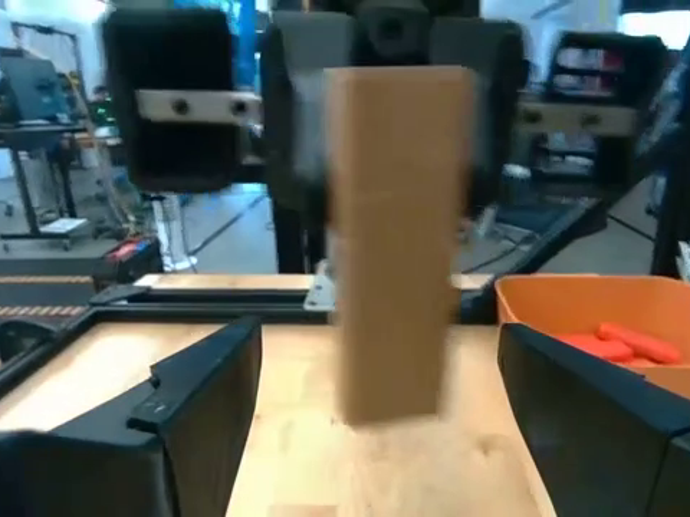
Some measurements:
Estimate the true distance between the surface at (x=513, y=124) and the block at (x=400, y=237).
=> roughly 8.4 centimeters
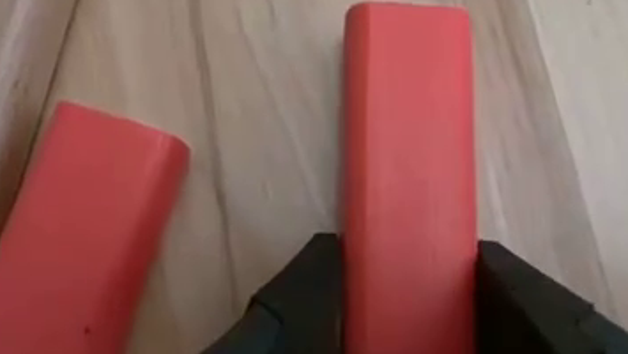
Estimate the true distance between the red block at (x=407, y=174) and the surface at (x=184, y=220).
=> roughly 4.3 centimeters
